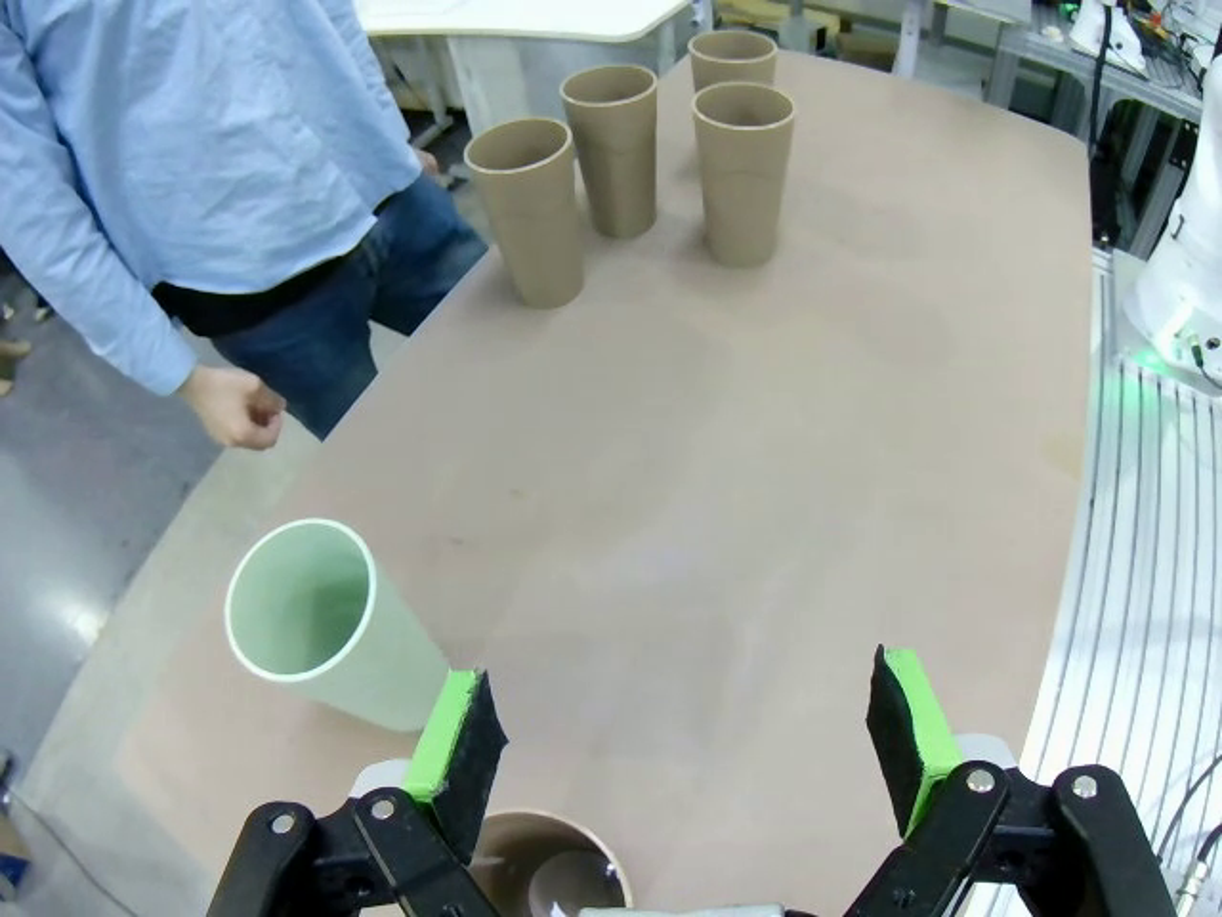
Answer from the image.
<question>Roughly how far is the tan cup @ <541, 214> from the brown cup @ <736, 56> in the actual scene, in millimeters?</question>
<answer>307</answer>
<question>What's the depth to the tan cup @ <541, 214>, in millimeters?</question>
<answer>538</answer>
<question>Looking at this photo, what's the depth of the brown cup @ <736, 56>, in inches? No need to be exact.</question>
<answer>25</answer>
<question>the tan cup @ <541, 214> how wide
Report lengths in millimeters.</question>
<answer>75</answer>
